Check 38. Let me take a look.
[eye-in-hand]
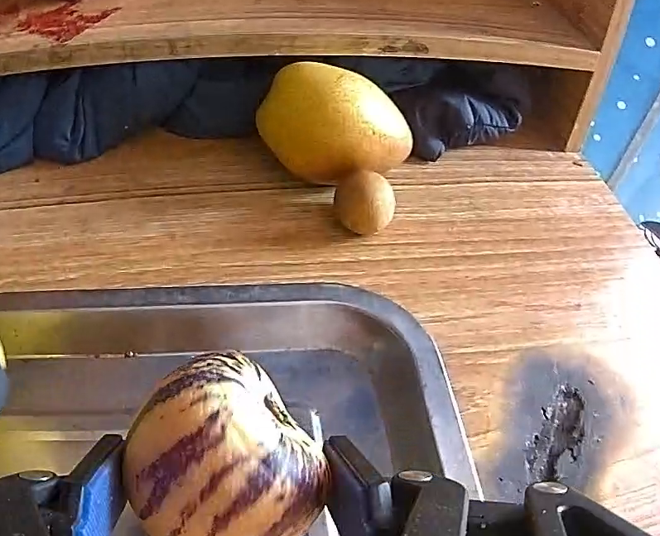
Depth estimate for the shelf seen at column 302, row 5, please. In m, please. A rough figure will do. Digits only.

0.28

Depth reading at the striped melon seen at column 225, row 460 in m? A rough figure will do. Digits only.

0.11

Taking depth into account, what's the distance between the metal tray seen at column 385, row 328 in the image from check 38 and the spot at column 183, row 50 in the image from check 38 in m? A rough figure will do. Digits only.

0.15

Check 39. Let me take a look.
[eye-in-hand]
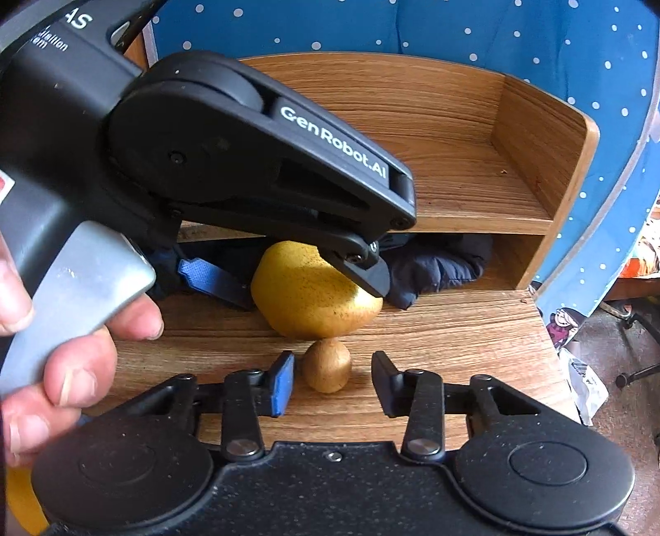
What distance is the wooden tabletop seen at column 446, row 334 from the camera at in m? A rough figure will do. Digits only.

0.18

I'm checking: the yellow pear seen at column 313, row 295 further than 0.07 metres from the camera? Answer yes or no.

yes

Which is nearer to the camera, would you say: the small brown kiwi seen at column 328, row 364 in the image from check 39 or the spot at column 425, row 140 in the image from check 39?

small brown kiwi seen at column 328, row 364 in the image from check 39

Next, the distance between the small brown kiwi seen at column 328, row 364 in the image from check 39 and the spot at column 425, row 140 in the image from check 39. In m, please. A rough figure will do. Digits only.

0.18

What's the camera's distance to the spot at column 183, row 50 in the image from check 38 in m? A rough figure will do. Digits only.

0.26

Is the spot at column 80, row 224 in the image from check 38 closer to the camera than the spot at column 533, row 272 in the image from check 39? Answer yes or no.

no

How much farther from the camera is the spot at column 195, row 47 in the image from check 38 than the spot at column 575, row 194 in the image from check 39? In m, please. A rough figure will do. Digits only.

0.12

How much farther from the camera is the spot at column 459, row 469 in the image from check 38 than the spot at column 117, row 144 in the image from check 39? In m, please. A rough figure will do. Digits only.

0.13

